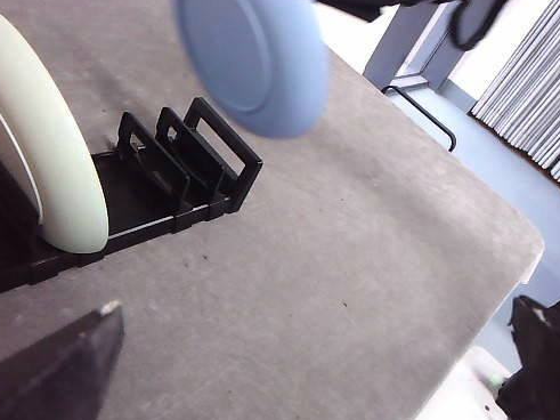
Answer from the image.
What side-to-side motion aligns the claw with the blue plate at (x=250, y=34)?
left: 5.5cm
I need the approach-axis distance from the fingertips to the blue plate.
around 31.9cm
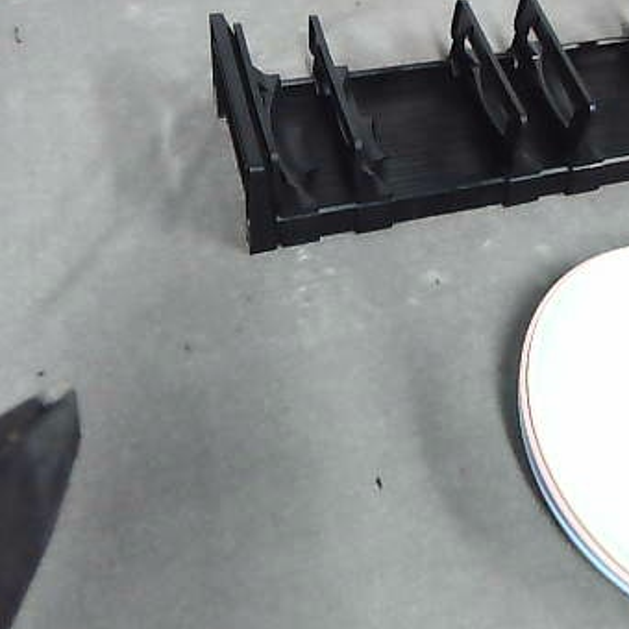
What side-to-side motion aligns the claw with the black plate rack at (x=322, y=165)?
left: 4.8cm
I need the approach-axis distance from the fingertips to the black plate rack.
around 39.4cm
